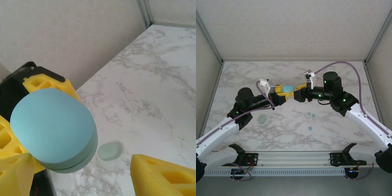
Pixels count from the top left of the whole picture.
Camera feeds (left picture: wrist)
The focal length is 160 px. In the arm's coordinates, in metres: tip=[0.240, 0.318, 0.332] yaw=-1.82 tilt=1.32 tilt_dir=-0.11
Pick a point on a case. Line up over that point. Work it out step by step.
Case: at (53, 128)
Going straight down, the gripper lands at: (82, 160)
Offset right in the image ~ -0.004 m
Offset up in the image ~ 0.008 m
Image right, in the arm's axes = (cos(yaw), sin(yaw)) = (cos(-1.82), sin(-1.82)) = (-0.247, -0.969)
Image up, in the arm's axes = (-sin(yaw), cos(yaw)) = (0.969, -0.247)
Move = offset right * image right + offset up * image up = -0.004 * (-0.247, -0.969) + 0.008 * (0.969, -0.247) = (0.009, 0.002) m
Goal = tip + move = (0.240, 0.318) + (0.009, 0.002) = (0.249, 0.320) m
Length of the move = sqrt(0.009**2 + 0.002**2) = 0.009 m
Lined up already (within 0.02 m)? 0.009 < 0.02, so yes
